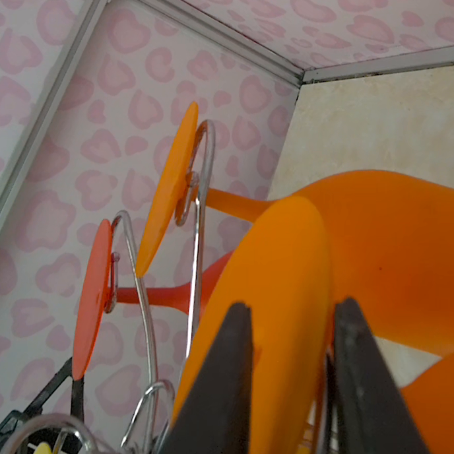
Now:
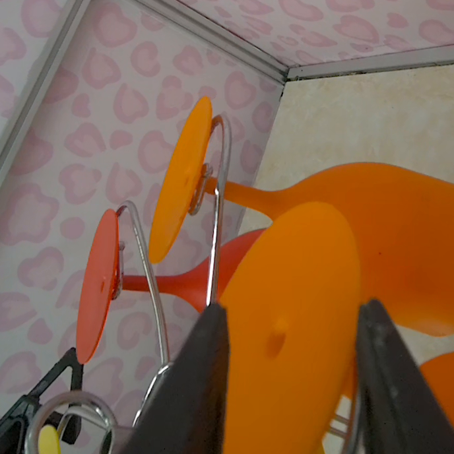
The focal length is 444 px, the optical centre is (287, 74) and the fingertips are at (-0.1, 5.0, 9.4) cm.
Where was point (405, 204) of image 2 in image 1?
[407, 213]
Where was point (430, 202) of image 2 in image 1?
[435, 211]
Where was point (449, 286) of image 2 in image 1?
out of view
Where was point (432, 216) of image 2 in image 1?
[437, 225]
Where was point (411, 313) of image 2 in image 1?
[414, 332]
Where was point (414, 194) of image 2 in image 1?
[418, 203]
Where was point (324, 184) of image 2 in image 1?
[325, 190]
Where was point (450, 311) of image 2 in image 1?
out of view
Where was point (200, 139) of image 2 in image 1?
[185, 149]
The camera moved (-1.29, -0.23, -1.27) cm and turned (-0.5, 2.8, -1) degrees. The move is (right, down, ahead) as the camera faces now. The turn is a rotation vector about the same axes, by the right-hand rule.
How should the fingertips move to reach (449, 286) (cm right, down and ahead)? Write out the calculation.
Match in image 1: out of view, so can't triangulate
Depth by eye ≈ 21.8 cm
Right of the camera ≈ 8.0 cm
Down from the camera ≈ 9.7 cm
Offset = (right, down, depth) − fingertips = (8.0, 9.7, 21.8) − (-0.1, 5.0, 9.4) = (8.1, 4.7, 12.4) cm
Between the fingers? no
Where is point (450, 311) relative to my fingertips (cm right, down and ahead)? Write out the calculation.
Match in image 1: out of view, so can't triangulate
Depth by eye ≈ 22.4 cm
Right of the camera ≈ 8.2 cm
Down from the camera ≈ 11.2 cm
Offset = (right, down, depth) − fingertips = (8.2, 11.2, 22.4) − (-0.1, 5.0, 9.4) = (8.3, 6.2, 13.0) cm
Between the fingers? no
